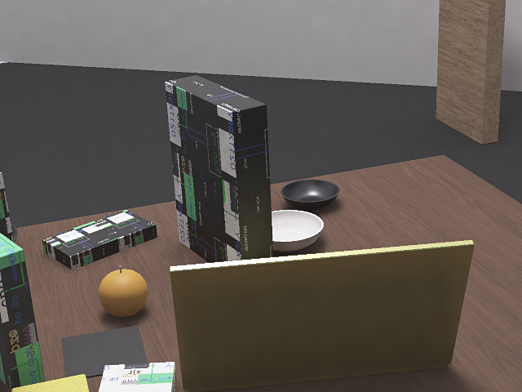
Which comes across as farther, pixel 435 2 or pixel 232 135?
pixel 435 2

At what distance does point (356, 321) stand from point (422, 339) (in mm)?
93

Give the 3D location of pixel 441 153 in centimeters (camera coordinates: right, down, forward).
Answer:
(75.9, -17.7, 381.0)

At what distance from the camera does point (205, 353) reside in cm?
103.4

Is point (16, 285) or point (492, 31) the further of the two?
point (492, 31)

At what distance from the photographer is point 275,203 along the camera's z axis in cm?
159.2

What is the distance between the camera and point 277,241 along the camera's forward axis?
1378 millimetres

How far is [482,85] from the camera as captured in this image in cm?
379.7

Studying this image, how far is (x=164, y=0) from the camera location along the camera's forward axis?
510.2cm

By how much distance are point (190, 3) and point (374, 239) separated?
3.83 meters

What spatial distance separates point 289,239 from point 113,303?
1.113 feet

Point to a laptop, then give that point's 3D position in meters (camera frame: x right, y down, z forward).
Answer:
(319, 315), at (0.065, 0.134, 1.014)

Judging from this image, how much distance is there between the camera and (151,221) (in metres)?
1.55

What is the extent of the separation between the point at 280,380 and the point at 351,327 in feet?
0.39

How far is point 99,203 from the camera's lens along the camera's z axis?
3487mm

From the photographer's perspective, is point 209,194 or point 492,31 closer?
point 209,194

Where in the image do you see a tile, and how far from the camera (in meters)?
[102, 351], 1.170 meters

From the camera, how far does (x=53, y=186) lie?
3.67 m

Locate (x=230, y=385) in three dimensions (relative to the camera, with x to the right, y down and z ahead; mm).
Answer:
(-36, 224, 1078)
